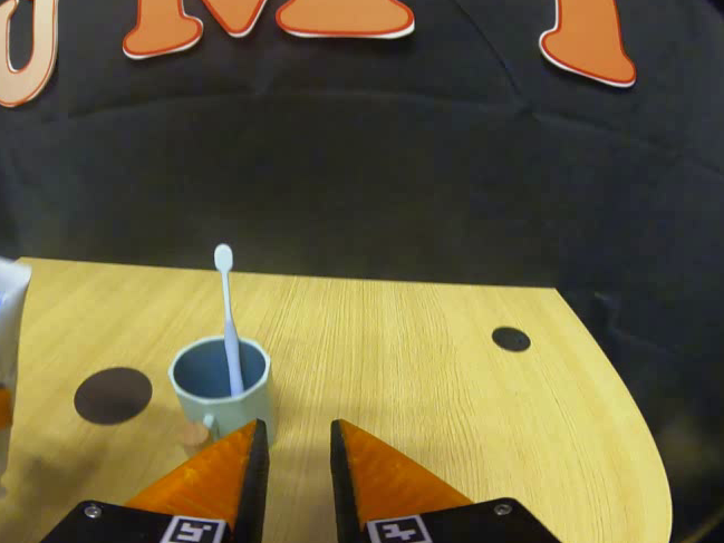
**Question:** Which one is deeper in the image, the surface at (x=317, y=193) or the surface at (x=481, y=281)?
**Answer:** surface at (x=481, y=281)

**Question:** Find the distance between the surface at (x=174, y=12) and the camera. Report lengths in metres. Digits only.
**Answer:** 0.283

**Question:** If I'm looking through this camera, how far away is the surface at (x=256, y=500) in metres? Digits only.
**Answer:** 0.083

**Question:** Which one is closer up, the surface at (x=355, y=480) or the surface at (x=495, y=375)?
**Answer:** surface at (x=355, y=480)

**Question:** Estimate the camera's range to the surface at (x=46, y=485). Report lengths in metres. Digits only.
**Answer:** 0.167

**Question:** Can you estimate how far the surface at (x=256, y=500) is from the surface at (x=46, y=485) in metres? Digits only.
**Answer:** 0.293

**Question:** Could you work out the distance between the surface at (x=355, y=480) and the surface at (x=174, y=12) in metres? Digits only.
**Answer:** 0.519

